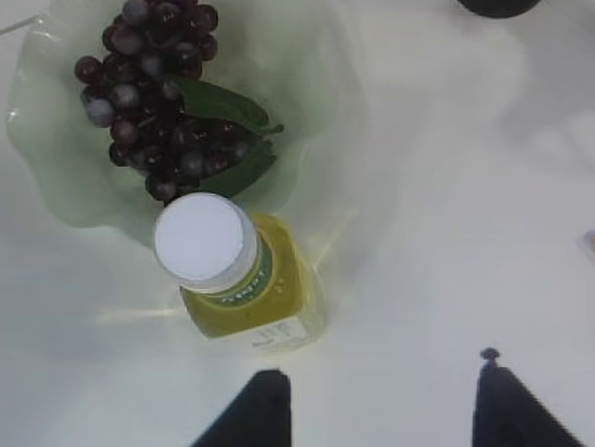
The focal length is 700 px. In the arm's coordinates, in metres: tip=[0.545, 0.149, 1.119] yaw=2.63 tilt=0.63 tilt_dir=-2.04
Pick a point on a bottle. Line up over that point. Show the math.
Bottle: at (232, 276)
Going straight down, the gripper lands at: (392, 419)
Error right in the image ≈ -0.067 m
Error up in the image ≈ 0.058 m
Image right, in the arm's axes = (cos(yaw), sin(yaw)) = (cos(2.63), sin(2.63)) = (-0.872, 0.490)
Image up, in the arm's axes = (-sin(yaw), cos(yaw)) = (-0.490, -0.872)
Move = error right * image right + error up * image up = -0.067 * (-0.872, 0.490) + 0.058 * (-0.490, -0.872) = (0.030, -0.083) m
Target = tip + move = (0.545, 0.149) + (0.030, -0.083) = (0.575, 0.066) m
Distance to move = sqrt(0.030^2 + (-0.083)^2) = 0.088 m
Already lined up (within 0.02 m)? 0.088 >= 0.02, so no
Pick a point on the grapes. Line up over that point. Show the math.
Grapes: at (157, 81)
Going straight down, the gripper lands at: (392, 419)
Error right in the image ≈ -0.156 m
Error up in the image ≈ 0.217 m
Image right, in the arm's axes = (cos(yaw), sin(yaw)) = (cos(2.63), sin(2.63)) = (-0.872, 0.490)
Image up, in the arm's axes = (-sin(yaw), cos(yaw)) = (-0.490, -0.872)
Move = error right * image right + error up * image up = -0.156 * (-0.872, 0.490) + 0.217 * (-0.490, -0.872) = (0.030, -0.266) m
Target = tip + move = (0.545, 0.149) + (0.030, -0.266) = (0.575, -0.117) m
Distance to move = sqrt(0.030^2 + (-0.266)^2) = 0.268 m
Already lined up (within 0.02 m)? 0.268 >= 0.02, so no
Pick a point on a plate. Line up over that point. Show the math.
Plate: at (44, 157)
Going straight down, the gripper lands at: (392, 419)
Error right in the image ≈ -0.231 m
Error up in the image ≈ 0.168 m
Image right, in the arm's axes = (cos(yaw), sin(yaw)) = (cos(2.63), sin(2.63)) = (-0.872, 0.490)
Image up, in the arm's axes = (-sin(yaw), cos(yaw)) = (-0.490, -0.872)
Move = error right * image right + error up * image up = -0.231 * (-0.872, 0.490) + 0.168 * (-0.490, -0.872) = (0.119, -0.260) m
Target = tip + move = (0.545, 0.149) + (0.119, -0.260) = (0.664, -0.111) m
Distance to move = sqrt(0.119^2 + (-0.260)^2) = 0.286 m
Already lined up (within 0.02 m)? 0.286 >= 0.02, so no
